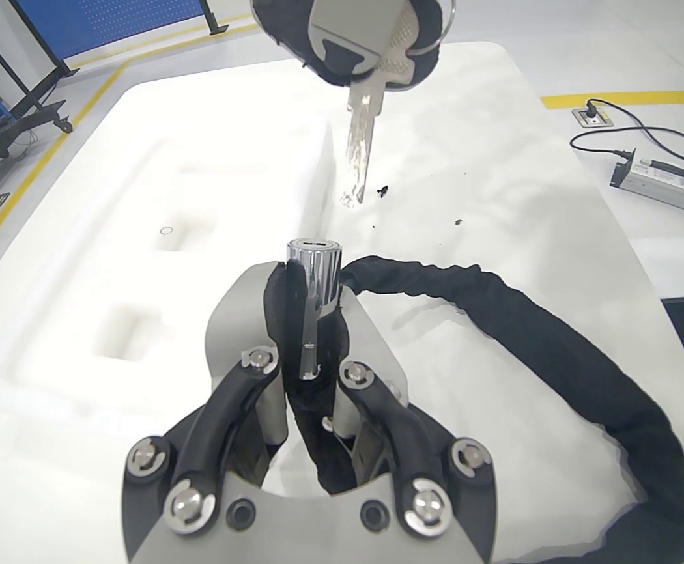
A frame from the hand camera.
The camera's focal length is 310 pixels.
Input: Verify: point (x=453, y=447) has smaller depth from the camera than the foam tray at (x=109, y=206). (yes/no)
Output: yes
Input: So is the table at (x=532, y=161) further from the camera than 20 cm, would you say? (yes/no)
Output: yes
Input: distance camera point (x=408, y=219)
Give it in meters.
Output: 0.281 m
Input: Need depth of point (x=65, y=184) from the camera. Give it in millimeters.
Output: 354 mm
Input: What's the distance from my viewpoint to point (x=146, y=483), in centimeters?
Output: 6.0 cm
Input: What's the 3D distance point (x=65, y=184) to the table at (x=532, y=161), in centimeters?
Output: 53.2 cm
